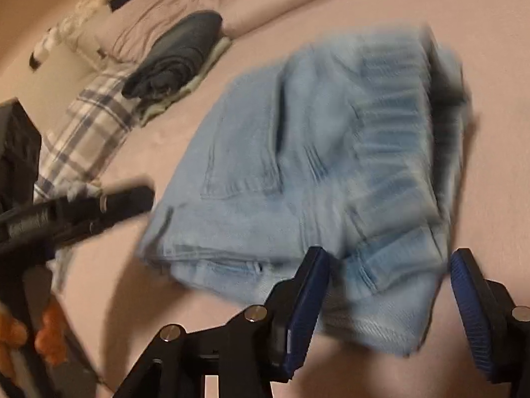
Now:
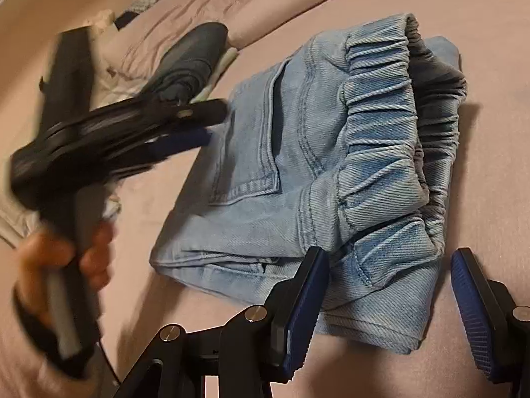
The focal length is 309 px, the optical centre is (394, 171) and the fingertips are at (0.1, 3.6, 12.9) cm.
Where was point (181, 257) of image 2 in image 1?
[173, 251]
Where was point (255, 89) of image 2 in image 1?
[257, 86]
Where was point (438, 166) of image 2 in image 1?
[442, 172]
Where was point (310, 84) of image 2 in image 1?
[317, 87]
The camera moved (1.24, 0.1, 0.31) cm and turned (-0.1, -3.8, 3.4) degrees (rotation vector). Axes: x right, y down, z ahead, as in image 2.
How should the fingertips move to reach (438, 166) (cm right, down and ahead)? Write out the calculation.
In image 1: (442, 172)
Lens distortion: small
Corrected for the turn = (442, 172) rotated by (0.1, 3.8, -3.4) degrees = (463, 168)
Shift in x = 463 - 438 = 25 px
Pixels from centre = 463 - 394 = 69 px
Depth = (focal length · move right - pixels from centre · move ahead) / shift = (309 · 1.24 - 69 · 0.31) / 25 = (383.16 - 21.39) / 25 = 361.77 / 25 = 14.5 cm
Right of the camera = (x - centre x) · depth / focal length = (438 - 394) · 14.5 / 309 = 2.1 cm
Down from the camera = (y - centre y) · depth / focal length = (166 - 171) · 14.5 / 309 = -0.2 cm
From the fingertips = (right, down, depth) - fingertips = (2.1, -0.2, 14.5) - (0.1, 3.6, 12.9) = (2.0, -3.8, 1.6) cm
Would closing now pinch that exact spot? no
